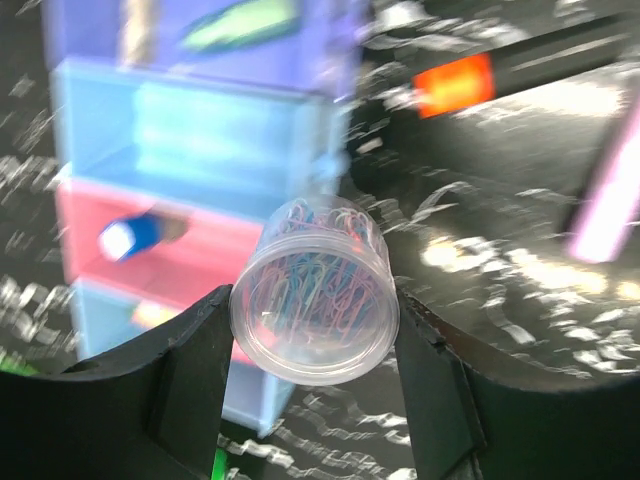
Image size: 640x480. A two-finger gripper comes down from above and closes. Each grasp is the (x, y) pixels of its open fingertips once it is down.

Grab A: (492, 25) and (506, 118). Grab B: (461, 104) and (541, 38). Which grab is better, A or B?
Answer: A

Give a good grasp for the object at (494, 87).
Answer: [[505, 24], [519, 112]]

